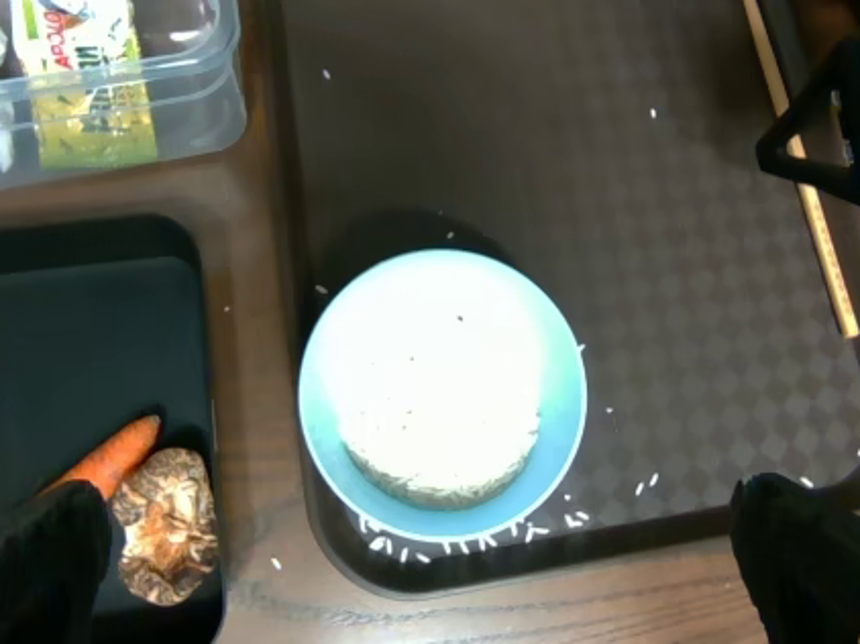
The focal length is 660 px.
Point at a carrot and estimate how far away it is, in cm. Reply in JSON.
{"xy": [121, 453], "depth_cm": 28.2}
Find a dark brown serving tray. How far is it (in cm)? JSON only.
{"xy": [524, 94], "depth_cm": 35.8}
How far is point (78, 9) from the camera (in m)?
0.30
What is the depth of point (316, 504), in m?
0.30
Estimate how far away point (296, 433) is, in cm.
31.1
